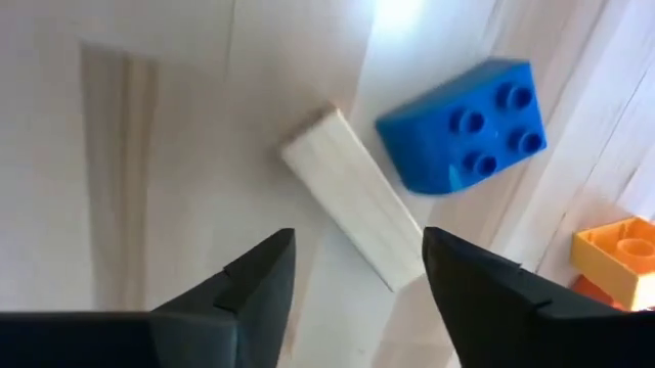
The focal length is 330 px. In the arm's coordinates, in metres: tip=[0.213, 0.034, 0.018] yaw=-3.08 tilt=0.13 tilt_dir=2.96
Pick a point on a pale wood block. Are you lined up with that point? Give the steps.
Pale wood block: pixel (325, 156)
Spot straight below the gripper: (351, 206)
Error right in the image ≈ -0.011 m
Error up in the image ≈ 0.021 m
Image right, in the arm's axes = (cos(yaw), sin(yaw)) = (cos(-3.08), sin(-3.08)) = (-0.998, -0.062)
Image up, in the arm's axes = (-sin(yaw), cos(yaw)) = (0.062, -0.998)
Move = error right × image right + error up × image up = -0.011 × (-0.998, -0.062) + 0.021 × (0.062, -0.998) = (0.012, -0.020) m
New position = tip + move = (0.213, 0.034) + (0.012, -0.020) = (0.225, 0.014) m
Length of the move = √(0.012² + (-0.020)²) = 0.023 m
Lined up (within 0.02 m)? 0.023 ≥ 0.02, so no
